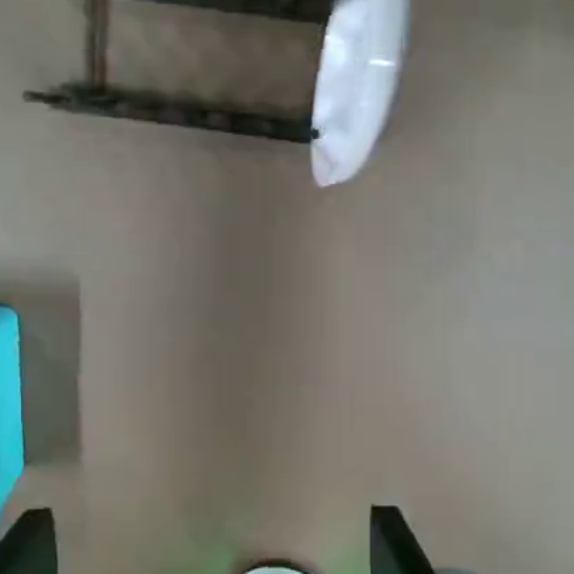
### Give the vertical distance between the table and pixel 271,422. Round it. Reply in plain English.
It's 0 cm up.

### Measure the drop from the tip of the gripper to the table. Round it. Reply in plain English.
The drop is 45 cm.

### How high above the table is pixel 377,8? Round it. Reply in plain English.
It's 16 cm up.

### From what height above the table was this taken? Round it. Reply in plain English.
It's 57 cm up.

